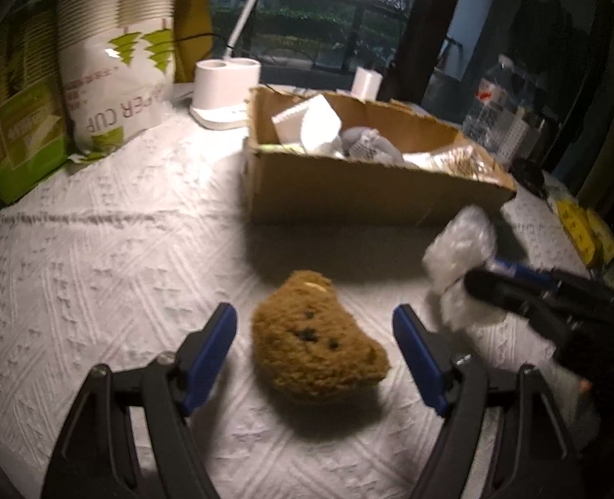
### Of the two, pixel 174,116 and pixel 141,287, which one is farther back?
pixel 174,116

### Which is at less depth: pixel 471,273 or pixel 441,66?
pixel 471,273

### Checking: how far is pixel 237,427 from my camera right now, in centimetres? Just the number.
10.1

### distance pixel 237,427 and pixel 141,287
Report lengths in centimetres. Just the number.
10.0

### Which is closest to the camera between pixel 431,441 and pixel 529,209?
pixel 431,441

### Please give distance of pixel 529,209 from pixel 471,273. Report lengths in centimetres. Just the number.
36.9

